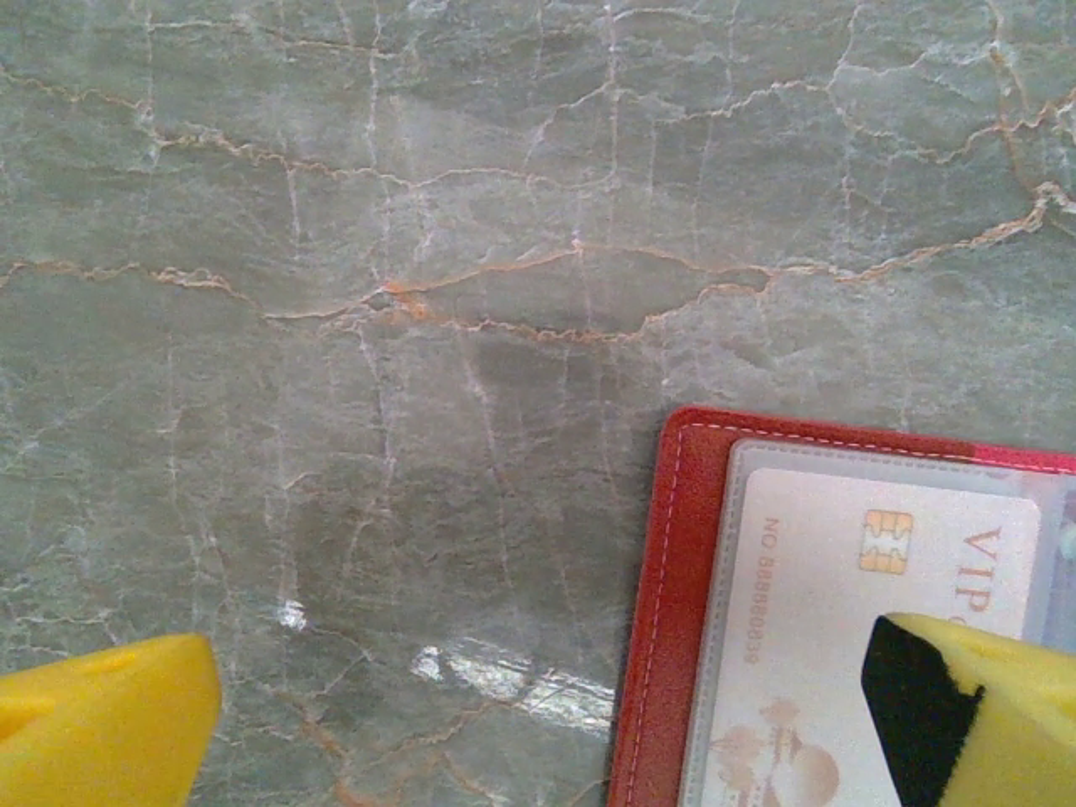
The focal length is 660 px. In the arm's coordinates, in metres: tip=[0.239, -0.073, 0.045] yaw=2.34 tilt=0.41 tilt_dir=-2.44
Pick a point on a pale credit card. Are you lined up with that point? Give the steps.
Pale credit card: at (834, 550)
Spot straight below the gripper: (535, 572)
Error right in the image ≈ 0.054 m
Error up in the image ≈ 0.006 m
Image right, in the arm's axes = (cos(yaw), sin(yaw)) = (cos(2.34), sin(2.34)) = (-0.696, 0.718)
Image up, in the arm's axes = (-sin(yaw), cos(yaw)) = (-0.718, -0.696)
Move = error right × image right + error up × image up = 0.054 × (-0.696, 0.718) + 0.006 × (-0.718, -0.696) = (-0.042, 0.035) m
Goal = tip + move = (0.239, -0.073) + (-0.042, 0.035) = (0.197, -0.038) m
Length of the move = √((-0.042)² + 0.035²) = 0.055 m
Lined up (within 0.02 m)? 0.055 ≥ 0.02, so no
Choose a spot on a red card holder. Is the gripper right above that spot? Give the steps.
Red card holder: at (700, 437)
Spot straight below the gripper: (535, 572)
Error right in the image ≈ 0.031 m
Error up in the image ≈ 0.027 m
Image right, in the arm's axes = (cos(yaw), sin(yaw)) = (cos(2.34), sin(2.34)) = (-0.696, 0.718)
Image up, in the arm's axes = (-sin(yaw), cos(yaw)) = (-0.718, -0.696)
Move = error right × image right + error up × image up = 0.031 × (-0.696, 0.718) + 0.027 × (-0.718, -0.696) = (-0.041, 0.003) m
Goal = tip + move = (0.239, -0.073) + (-0.041, 0.003) = (0.198, -0.070) m
Length of the move = √((-0.041)² + 0.003²) = 0.041 m
Lined up (within 0.02 m)? 0.041 ≥ 0.02, so no
